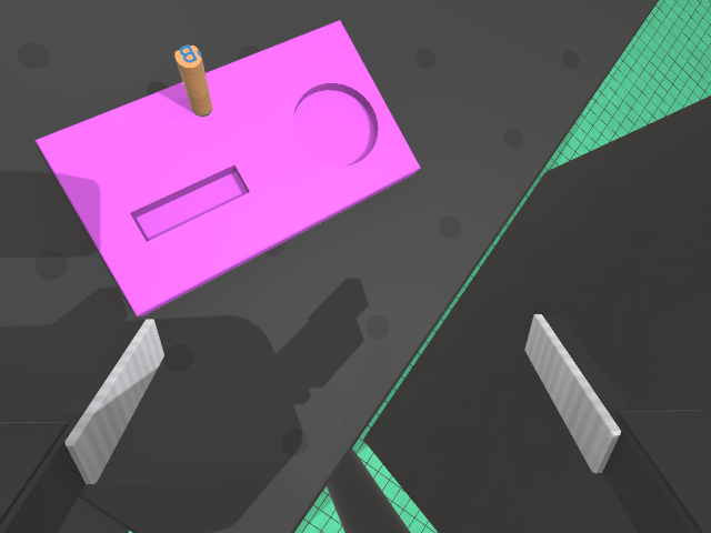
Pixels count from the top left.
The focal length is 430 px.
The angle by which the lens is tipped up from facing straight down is 14°.
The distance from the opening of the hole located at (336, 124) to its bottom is 0.5 cm.
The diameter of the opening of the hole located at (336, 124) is 3.2 cm.
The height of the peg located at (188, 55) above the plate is 3.1 cm.
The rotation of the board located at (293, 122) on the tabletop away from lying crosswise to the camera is 30°.
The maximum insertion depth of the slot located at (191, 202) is 0.8 cm.
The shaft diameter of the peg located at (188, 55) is 0.7 cm.
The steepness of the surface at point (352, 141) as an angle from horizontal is 0°.
